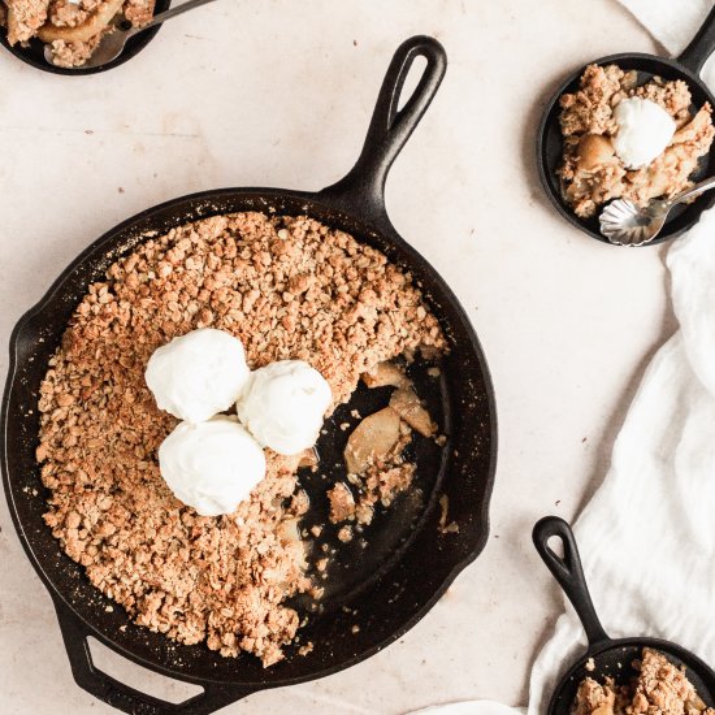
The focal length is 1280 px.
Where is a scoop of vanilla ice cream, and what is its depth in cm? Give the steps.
Location: (211, 464)
Endpoints: (159, 456), (264, 472)
Size in the image = sqrt((264 - 159)^2 + (472 - 456)^2) = 106 px
Physical size ≈ 6.5 cm
Depth = focal length * physical size / size in the image = 1280 * 6.5 / 106 = 78.5 cm
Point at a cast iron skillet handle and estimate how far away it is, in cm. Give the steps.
Location: (389, 129)
Endpoints: (350, 212), (432, 38)
Size in the image = sqrt((432 - 350)^2 + (212 - 38)^2) = 192 px
Physical size ≈ 11.6 cm
Depth = focal length * physical size / size in the image = 1280 * 11.6 / 192 = 77.3 cm
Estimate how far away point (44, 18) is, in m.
0.814
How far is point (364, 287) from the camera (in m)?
0.816
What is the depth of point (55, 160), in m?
0.854
